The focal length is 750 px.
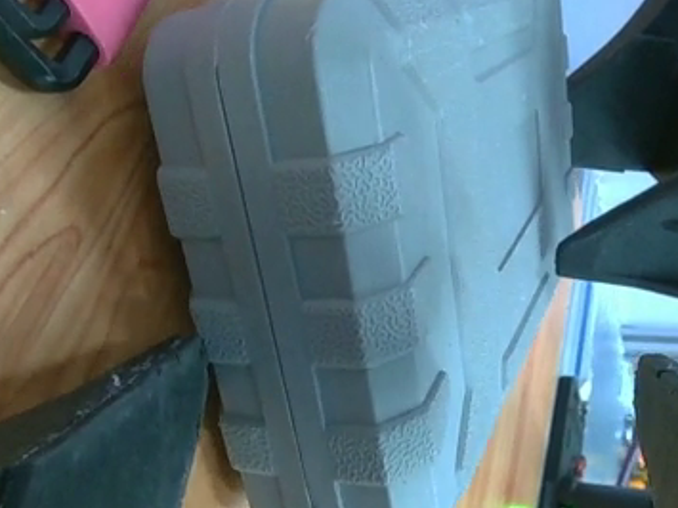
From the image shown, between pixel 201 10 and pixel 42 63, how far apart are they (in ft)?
0.09

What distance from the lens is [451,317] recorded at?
15.7cm

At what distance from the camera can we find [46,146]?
0.427 ft

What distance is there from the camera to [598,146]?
320mm

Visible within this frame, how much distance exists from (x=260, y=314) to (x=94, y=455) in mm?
45

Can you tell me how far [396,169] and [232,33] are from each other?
0.113ft

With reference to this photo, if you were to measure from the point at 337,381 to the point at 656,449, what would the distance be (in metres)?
0.06

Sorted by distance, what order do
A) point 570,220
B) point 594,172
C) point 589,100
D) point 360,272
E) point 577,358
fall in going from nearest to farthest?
point 360,272
point 570,220
point 589,100
point 577,358
point 594,172

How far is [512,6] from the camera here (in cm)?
20.5

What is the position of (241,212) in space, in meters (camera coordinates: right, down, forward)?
(-0.017, -0.007, 0.133)

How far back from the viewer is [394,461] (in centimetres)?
14.2

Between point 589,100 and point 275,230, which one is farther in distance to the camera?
point 589,100

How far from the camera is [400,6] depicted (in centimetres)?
13.8

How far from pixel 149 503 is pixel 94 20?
8.0cm

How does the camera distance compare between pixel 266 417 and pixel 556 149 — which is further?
pixel 556 149

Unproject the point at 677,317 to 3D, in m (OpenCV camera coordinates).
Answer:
(0.361, 0.068, 0.761)

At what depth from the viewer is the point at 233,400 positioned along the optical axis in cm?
15.3

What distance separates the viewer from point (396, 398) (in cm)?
13.9

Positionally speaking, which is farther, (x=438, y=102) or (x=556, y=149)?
(x=556, y=149)

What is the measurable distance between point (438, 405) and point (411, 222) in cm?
3.9

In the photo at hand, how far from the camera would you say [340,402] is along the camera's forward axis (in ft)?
0.46

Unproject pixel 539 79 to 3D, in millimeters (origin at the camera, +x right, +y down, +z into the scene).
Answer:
(64, -55, 231)

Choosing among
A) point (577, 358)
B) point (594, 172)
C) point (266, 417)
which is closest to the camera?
point (266, 417)
